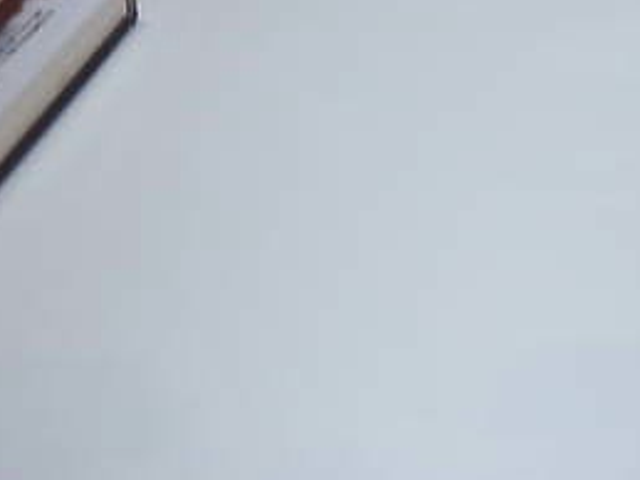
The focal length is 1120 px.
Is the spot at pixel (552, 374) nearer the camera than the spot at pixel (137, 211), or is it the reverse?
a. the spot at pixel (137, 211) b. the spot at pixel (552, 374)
b. the spot at pixel (552, 374)
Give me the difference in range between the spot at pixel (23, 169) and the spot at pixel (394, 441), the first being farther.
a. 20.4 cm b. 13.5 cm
b. 13.5 cm
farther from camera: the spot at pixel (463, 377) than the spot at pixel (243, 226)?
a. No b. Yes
a. No
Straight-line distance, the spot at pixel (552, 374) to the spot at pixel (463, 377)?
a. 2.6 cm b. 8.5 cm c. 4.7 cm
a. 2.6 cm
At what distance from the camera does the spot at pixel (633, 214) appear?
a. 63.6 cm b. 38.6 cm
b. 38.6 cm
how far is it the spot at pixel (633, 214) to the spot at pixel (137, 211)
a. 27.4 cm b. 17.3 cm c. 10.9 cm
b. 17.3 cm
